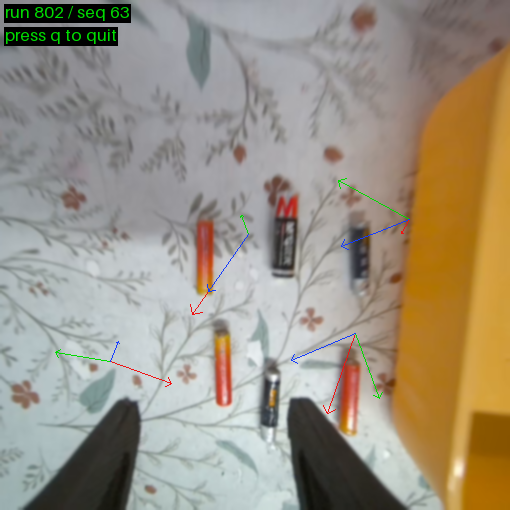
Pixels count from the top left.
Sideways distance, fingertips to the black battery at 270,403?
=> right: 3.1 cm
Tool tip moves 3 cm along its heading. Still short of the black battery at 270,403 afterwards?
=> yes
